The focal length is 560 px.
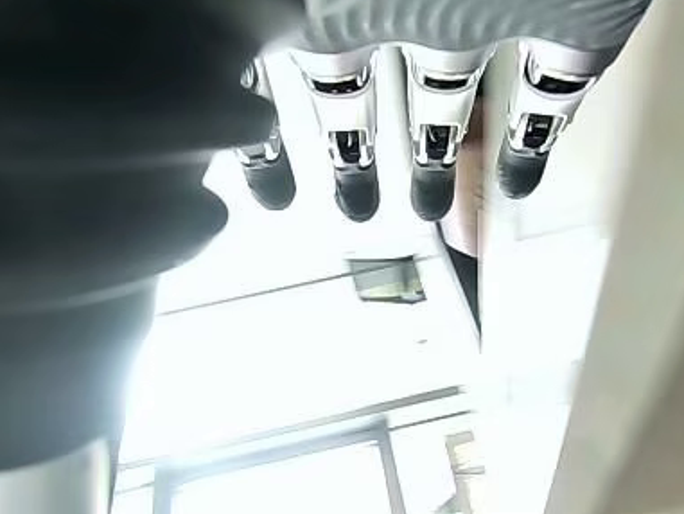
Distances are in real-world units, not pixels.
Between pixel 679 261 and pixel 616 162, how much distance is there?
9.0 centimetres

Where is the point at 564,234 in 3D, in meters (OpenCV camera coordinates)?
(0.120, -0.012, 0.297)

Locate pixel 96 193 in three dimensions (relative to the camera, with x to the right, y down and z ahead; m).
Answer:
(-0.027, -0.007, 0.065)

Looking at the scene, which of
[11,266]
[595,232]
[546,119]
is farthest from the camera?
[595,232]

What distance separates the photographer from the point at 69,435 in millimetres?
72

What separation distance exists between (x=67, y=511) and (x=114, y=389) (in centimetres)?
1.6

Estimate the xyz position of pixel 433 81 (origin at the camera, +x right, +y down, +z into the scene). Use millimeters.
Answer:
(22, -42, 135)

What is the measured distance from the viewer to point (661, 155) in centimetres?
22.6

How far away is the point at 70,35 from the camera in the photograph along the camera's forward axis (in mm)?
59

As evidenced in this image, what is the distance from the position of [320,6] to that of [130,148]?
32 mm

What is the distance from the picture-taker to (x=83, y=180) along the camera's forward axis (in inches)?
2.52

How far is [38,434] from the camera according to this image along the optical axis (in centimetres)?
7.0

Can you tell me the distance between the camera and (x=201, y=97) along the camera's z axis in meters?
0.067

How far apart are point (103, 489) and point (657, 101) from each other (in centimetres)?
21.3

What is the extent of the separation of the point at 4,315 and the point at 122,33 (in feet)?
0.108

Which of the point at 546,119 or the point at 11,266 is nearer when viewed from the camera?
the point at 11,266

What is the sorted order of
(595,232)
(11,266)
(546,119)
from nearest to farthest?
(11,266) < (546,119) < (595,232)

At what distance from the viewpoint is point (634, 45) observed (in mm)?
198

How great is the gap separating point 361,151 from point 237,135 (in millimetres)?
101

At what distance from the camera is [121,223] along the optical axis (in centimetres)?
6.7

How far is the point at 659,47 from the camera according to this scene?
0.620 feet
